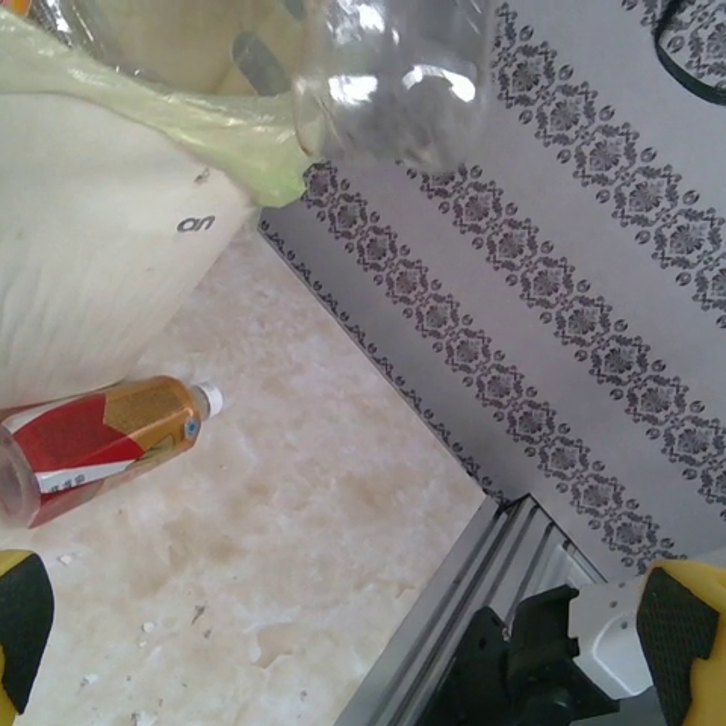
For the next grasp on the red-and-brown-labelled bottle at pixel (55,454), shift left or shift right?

left

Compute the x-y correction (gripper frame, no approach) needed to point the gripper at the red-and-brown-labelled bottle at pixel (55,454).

Left: 181 millimetres, down: 140 millimetres.

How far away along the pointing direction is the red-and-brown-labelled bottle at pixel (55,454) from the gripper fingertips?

Approximately 239 millimetres.

